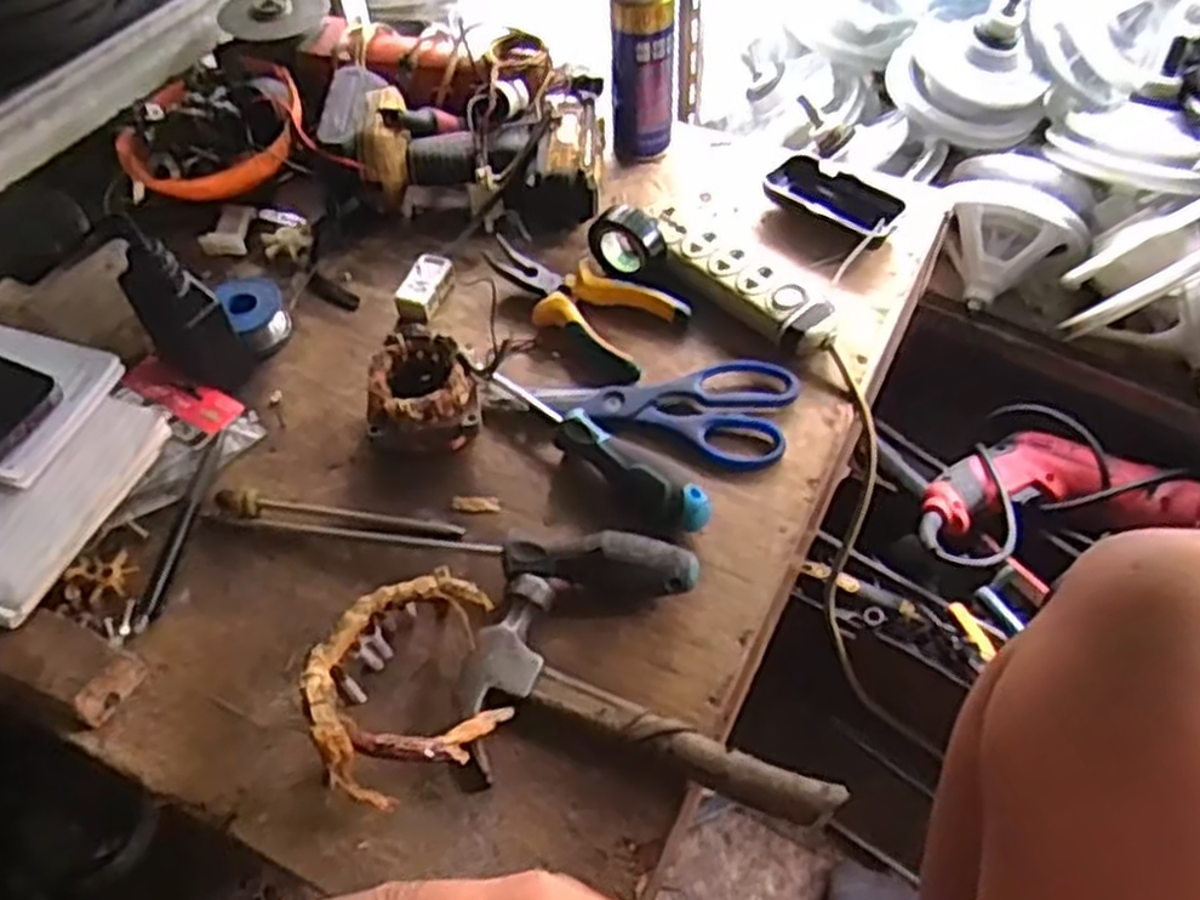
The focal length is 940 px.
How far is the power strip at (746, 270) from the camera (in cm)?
68.7
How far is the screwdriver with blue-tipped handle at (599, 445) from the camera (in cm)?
60.1
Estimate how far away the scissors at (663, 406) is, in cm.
64.1
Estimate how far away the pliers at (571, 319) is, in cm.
68.7
